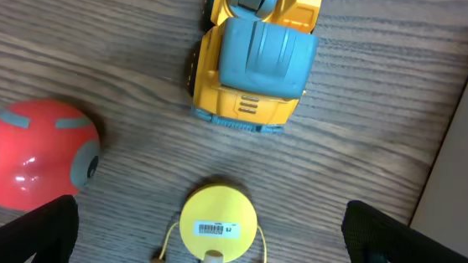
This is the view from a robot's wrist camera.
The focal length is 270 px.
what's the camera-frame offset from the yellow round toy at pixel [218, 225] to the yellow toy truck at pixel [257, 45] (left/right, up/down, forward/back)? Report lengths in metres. right 0.015, up 0.099, back 0.062
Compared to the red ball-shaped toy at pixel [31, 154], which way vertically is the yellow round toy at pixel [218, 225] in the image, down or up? down
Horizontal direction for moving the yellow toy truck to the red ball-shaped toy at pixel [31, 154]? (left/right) left
